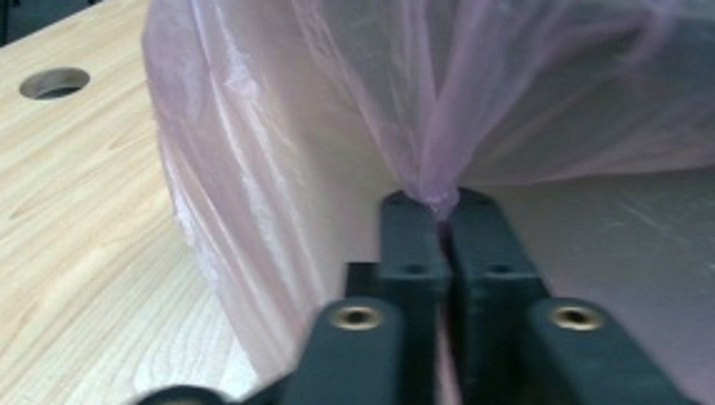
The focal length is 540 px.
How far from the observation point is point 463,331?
8.2 cm

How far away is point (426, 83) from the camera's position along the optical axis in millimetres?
102

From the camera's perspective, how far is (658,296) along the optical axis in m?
0.125

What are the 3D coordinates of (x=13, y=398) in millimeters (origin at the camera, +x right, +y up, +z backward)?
(-145, -83, -233)

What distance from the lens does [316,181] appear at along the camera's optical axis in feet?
0.458

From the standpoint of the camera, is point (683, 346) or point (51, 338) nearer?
point (683, 346)

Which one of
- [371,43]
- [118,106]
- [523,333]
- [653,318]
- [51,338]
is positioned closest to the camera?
[523,333]

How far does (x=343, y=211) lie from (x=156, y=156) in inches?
10.19

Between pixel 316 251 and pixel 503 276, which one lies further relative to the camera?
pixel 316 251

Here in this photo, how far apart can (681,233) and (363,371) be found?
0.295 feet

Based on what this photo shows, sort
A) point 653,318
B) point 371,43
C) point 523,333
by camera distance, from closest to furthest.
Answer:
point 523,333
point 371,43
point 653,318

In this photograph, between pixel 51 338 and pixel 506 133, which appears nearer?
pixel 506 133

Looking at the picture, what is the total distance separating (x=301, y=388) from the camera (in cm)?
6.0

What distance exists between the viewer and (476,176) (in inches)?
4.61

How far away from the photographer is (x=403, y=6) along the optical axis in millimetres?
100

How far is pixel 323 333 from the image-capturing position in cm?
7.0

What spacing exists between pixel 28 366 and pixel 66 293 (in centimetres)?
4.2

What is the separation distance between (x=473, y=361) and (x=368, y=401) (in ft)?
0.090

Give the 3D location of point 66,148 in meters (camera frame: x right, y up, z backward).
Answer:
(-0.191, 0.035, -0.370)

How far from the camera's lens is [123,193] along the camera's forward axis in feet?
1.100

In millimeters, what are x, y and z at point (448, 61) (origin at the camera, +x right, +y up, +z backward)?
(17, 26, -101)

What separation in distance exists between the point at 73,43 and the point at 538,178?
0.483 meters

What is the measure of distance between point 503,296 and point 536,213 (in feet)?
0.161
